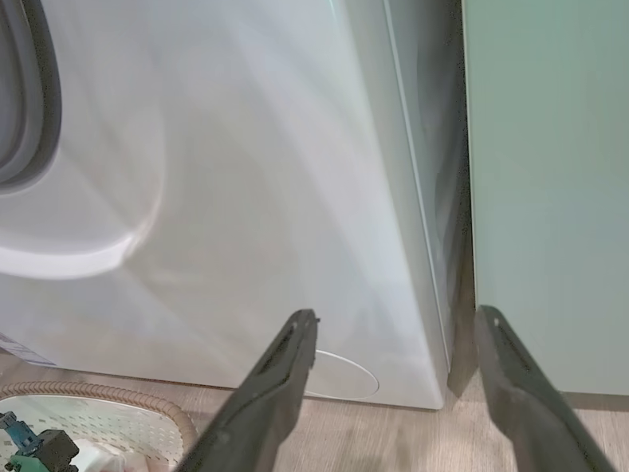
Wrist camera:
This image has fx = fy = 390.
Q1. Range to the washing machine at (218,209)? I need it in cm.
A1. About 22.1 centimetres

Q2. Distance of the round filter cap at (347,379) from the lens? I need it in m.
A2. About 0.351 metres

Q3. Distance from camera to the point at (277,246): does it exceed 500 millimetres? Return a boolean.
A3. False

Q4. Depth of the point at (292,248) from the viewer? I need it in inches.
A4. About 8.9 inches

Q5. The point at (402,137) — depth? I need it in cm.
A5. About 16.7 centimetres

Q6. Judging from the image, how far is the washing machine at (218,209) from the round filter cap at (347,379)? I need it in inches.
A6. About 8.3 inches

